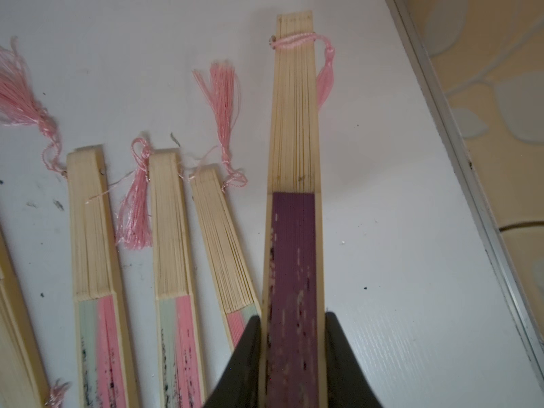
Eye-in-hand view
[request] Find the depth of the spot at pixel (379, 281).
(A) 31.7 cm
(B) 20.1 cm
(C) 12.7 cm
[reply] B
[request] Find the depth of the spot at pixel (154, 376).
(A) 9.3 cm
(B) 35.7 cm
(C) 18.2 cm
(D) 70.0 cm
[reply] C
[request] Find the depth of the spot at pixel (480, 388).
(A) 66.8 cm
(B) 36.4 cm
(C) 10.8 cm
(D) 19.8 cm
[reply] D
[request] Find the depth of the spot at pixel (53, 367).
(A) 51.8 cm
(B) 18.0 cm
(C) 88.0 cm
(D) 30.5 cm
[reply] B
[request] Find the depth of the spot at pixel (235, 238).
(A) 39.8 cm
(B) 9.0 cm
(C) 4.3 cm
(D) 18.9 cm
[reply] D
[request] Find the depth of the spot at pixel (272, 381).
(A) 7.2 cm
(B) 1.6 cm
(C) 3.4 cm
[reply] A
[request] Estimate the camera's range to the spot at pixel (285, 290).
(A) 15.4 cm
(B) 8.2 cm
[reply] B
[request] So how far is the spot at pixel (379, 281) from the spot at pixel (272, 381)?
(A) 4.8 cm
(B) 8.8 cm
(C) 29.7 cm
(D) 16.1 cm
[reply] D
